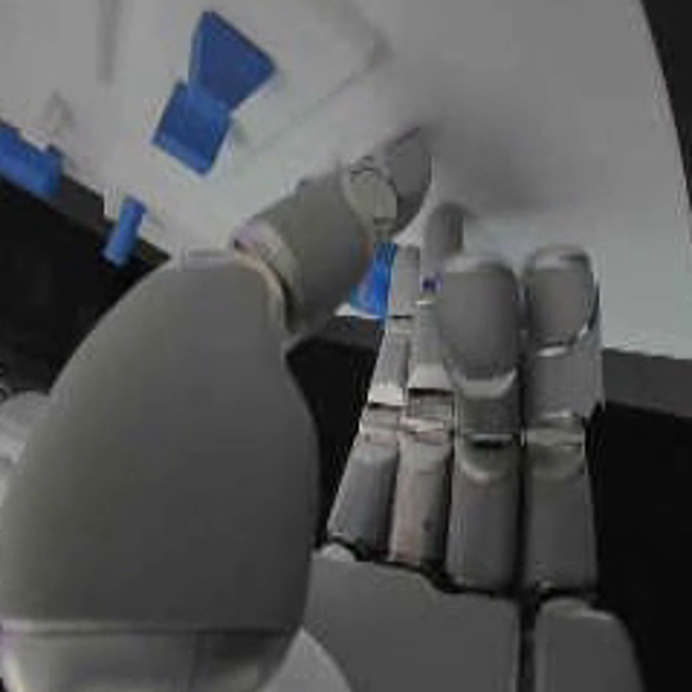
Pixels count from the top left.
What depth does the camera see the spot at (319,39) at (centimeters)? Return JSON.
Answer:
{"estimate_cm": 7.8}
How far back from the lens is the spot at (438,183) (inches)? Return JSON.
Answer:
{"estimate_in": 5.0}
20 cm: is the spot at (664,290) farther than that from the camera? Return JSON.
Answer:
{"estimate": false}
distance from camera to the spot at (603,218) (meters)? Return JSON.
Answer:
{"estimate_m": 0.105}
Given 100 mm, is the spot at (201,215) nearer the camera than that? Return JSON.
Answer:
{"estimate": false}
